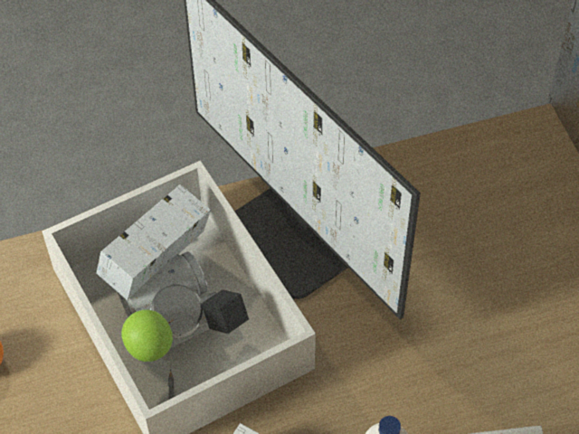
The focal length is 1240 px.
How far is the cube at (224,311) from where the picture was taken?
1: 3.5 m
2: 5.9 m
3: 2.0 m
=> 3
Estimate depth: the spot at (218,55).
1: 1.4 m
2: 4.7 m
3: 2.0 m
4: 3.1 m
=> 3
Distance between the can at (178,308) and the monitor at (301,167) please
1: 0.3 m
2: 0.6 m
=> 1
